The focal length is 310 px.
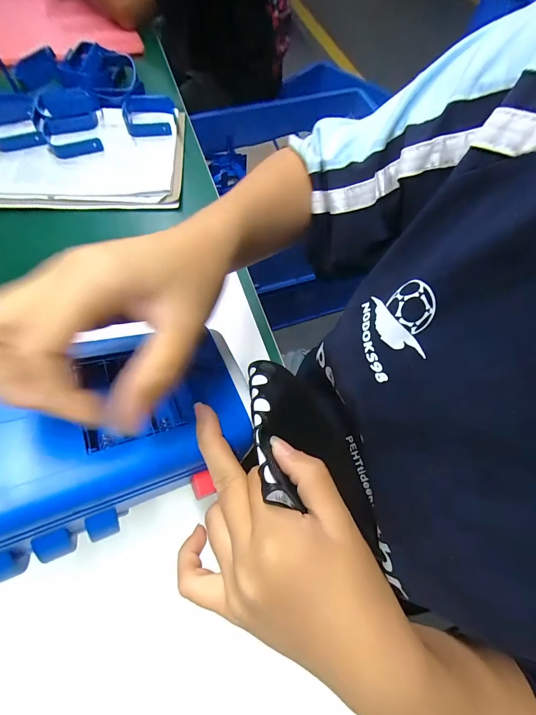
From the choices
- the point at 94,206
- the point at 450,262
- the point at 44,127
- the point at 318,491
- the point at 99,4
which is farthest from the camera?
the point at 99,4

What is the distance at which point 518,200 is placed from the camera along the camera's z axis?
0.16m

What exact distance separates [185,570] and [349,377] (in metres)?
0.17

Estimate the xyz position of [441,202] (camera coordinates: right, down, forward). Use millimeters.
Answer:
(106, -94, 186)

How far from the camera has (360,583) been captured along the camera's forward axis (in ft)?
0.44

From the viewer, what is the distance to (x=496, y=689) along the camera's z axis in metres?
0.17

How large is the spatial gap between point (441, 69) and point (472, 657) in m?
0.37

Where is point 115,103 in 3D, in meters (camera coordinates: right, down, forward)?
(-0.264, -0.437, 0.527)

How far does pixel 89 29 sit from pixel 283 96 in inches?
20.18

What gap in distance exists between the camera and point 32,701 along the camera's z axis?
258 millimetres

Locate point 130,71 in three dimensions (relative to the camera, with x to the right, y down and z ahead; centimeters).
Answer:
(-25.2, -52.6, 56.1)

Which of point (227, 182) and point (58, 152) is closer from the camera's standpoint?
point (58, 152)

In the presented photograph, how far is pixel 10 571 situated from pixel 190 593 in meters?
0.10

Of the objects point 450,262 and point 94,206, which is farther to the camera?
point 94,206

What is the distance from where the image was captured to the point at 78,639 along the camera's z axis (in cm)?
29.4

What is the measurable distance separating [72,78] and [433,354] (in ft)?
2.31

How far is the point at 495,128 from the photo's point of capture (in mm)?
158

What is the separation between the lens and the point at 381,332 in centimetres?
21.3

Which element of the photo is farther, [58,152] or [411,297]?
[58,152]

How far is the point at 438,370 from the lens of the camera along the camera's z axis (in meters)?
0.19

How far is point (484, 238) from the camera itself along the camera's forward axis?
170mm

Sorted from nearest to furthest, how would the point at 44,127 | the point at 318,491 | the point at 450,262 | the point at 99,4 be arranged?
1. the point at 318,491
2. the point at 450,262
3. the point at 44,127
4. the point at 99,4

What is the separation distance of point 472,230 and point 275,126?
1022 millimetres
